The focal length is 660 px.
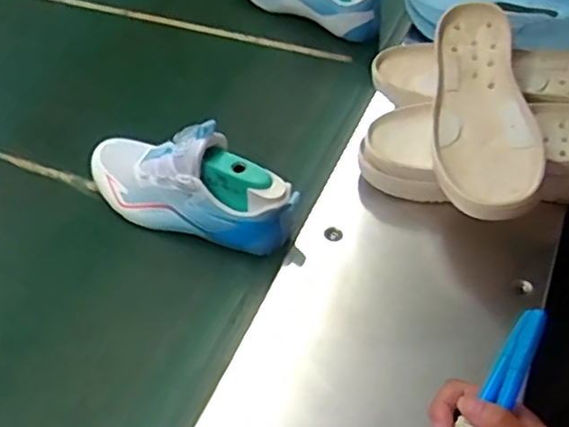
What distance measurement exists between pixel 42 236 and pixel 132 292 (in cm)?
13.2

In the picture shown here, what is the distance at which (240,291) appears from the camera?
64.1 cm

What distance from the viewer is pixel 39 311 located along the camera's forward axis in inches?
26.07

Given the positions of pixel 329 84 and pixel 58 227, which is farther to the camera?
pixel 329 84

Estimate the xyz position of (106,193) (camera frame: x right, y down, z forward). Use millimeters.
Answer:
(-193, -22, 723)

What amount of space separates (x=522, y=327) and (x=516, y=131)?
26.5cm

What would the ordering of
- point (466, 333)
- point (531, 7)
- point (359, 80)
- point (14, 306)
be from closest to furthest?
point (466, 333)
point (14, 306)
point (531, 7)
point (359, 80)

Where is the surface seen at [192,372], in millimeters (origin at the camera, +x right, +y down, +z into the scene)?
(-84, 144, 603)

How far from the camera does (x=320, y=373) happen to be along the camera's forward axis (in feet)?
1.785

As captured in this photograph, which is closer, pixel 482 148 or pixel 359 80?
pixel 482 148

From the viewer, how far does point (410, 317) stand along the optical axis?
589 millimetres

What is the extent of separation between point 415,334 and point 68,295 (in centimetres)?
34.6

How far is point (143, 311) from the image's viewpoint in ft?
2.116

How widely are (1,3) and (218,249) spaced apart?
60.2 cm

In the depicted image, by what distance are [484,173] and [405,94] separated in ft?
0.476

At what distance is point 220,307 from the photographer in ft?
2.081

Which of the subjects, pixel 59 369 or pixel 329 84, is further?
pixel 329 84

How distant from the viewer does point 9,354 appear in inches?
24.85

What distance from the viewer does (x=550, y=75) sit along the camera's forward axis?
68.3 centimetres

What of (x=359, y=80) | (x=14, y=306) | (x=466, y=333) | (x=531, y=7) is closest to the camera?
(x=466, y=333)

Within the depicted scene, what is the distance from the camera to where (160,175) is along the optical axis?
669 millimetres

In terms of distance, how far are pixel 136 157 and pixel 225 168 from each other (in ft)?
0.460

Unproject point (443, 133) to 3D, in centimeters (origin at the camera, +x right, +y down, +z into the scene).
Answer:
(15.0, -7.5, 62.6)
